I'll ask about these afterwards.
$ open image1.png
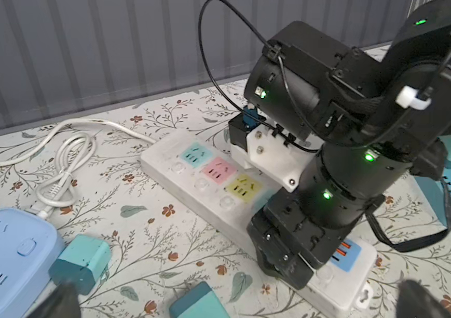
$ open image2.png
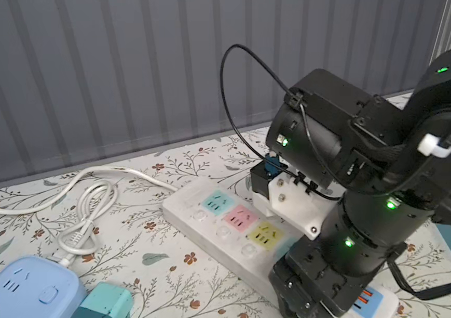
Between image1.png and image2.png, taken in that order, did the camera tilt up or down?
up
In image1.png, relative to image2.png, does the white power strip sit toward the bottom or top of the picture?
top
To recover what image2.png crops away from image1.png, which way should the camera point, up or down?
down
